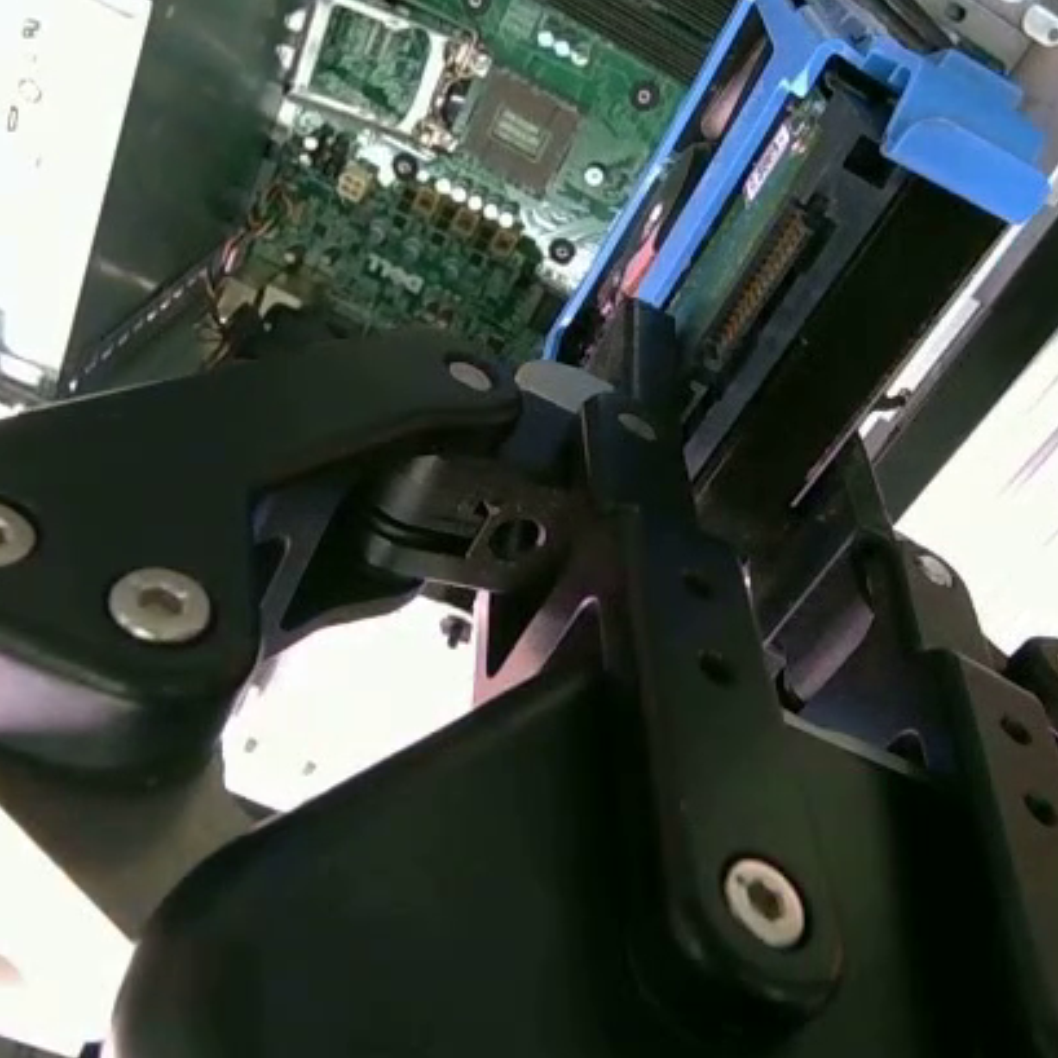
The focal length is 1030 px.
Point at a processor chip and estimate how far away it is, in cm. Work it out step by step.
Position in the image: (521, 133)
Endpoints: (474, 110), (564, 155)
Size in pixels = √((564 - 474)² + (155 - 110)²) = 101 px
Actual size ≈ 4.0 cm
Depth = focal length × actual size / size in pixels = 1030 × 4.0 / 101 = 40.8 cm
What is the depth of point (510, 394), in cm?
11.5
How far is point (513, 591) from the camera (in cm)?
11.2
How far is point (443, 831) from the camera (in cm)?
6.7
